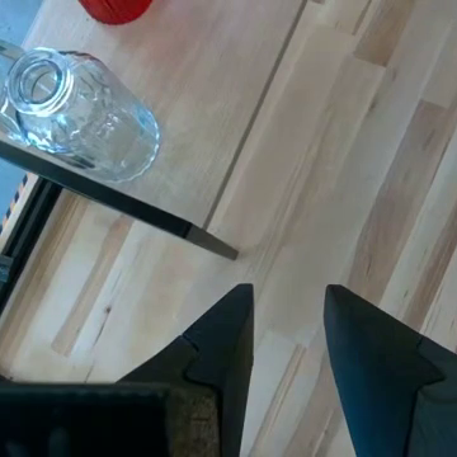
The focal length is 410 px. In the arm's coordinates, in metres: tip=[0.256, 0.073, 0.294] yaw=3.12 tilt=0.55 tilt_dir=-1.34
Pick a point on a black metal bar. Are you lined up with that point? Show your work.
Black metal bar: pixel (89, 188)
Where the gripper would land: (316, 306)
Offset right in the image ≈ -0.138 m
Offset up in the image ≈ 0.074 m
Image right, in the arm's axes = (cos(yaw), sin(yaw)) = (cos(3.12), sin(3.12)) = (-1.000, 0.022)
Image up, in the arm's axes = (-sin(yaw), cos(yaw)) = (-0.022, -1.000)
Move = offset right · image right + offset up · image up = -0.138 · (-1.000, 0.022) + 0.074 · (-0.022, -1.000) = (0.136, -0.077) m
Goal = tip + move = (0.256, 0.073) + (0.136, -0.077) = (0.392, -0.004) m
Distance to move = √(0.136² + (-0.077)²) = 0.156 m
Lined up (within 0.02 m)? 0.156 ≥ 0.02, so no
